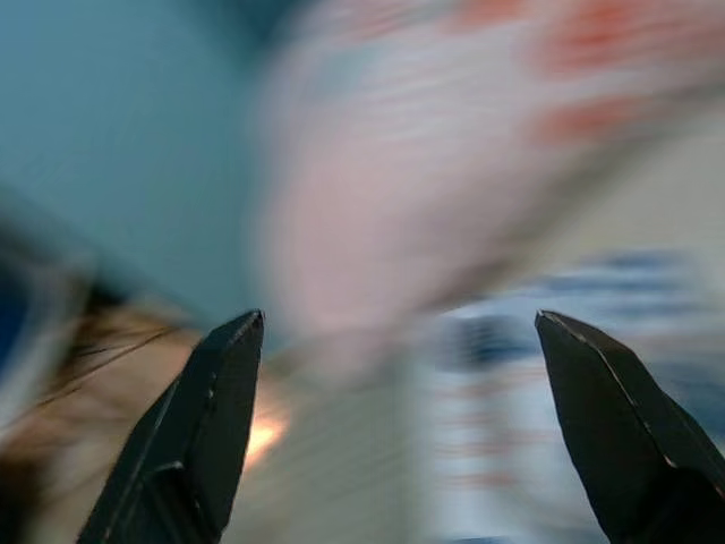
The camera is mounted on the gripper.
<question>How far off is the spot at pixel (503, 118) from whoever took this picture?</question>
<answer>It's about 18.4 cm away.</answer>
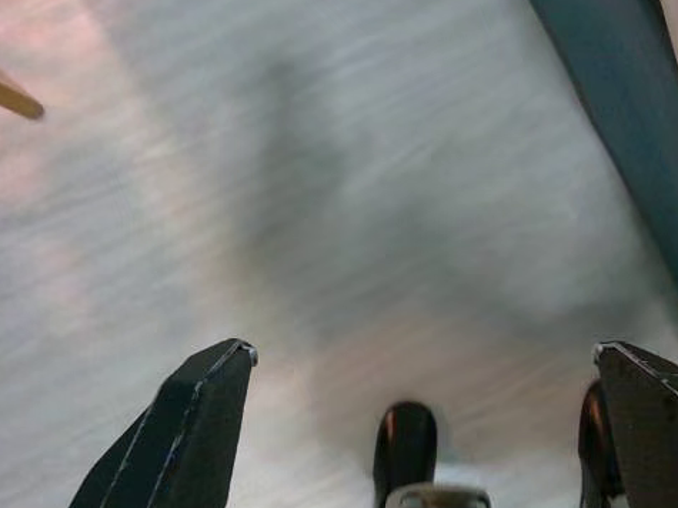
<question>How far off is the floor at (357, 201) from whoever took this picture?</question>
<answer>It's about 66.8 cm away.</answer>
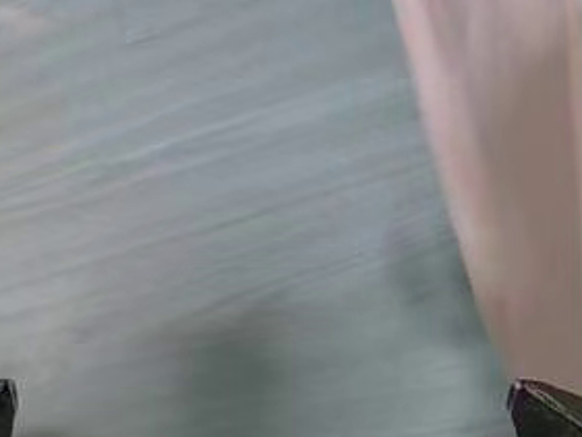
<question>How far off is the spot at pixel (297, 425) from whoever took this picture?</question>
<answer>It's about 57.3 cm away.</answer>
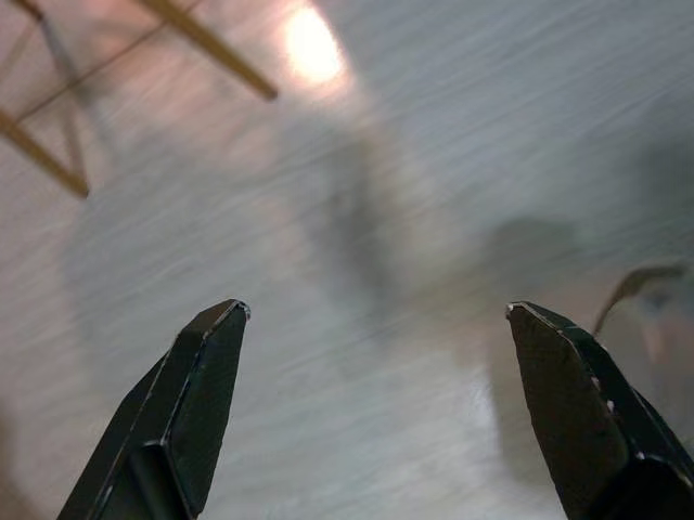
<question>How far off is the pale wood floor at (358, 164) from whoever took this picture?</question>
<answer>It's about 57.7 cm away.</answer>
